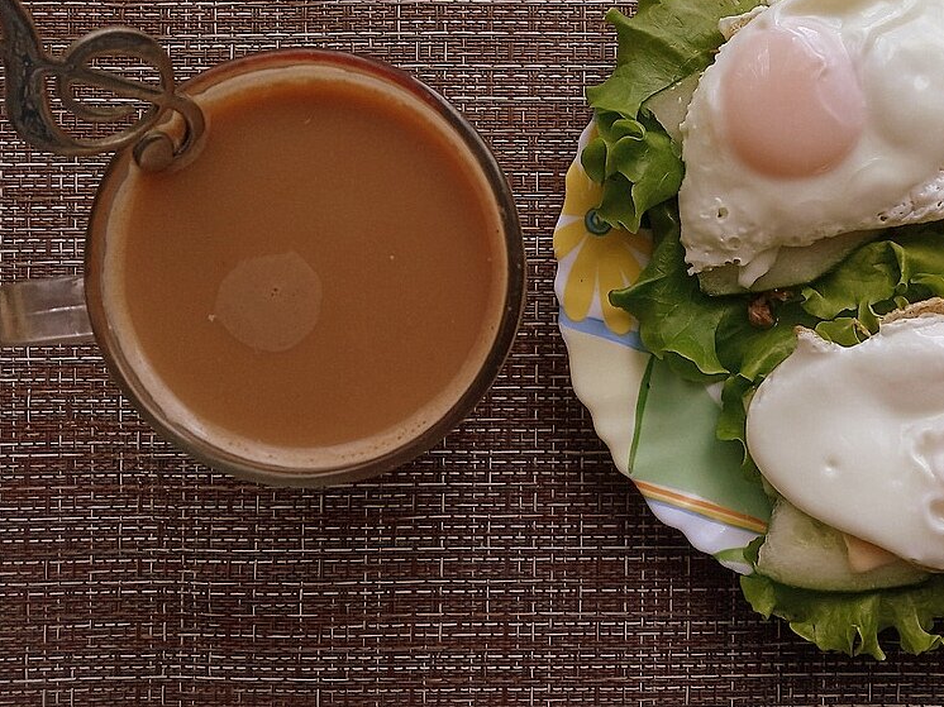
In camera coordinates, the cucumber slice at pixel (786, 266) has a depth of 46 centimetres.
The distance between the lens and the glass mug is 41 centimetres.
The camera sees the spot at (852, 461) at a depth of 45 centimetres.
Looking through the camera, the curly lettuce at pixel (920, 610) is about 46 centimetres away.
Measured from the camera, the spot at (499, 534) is 48 centimetres away.
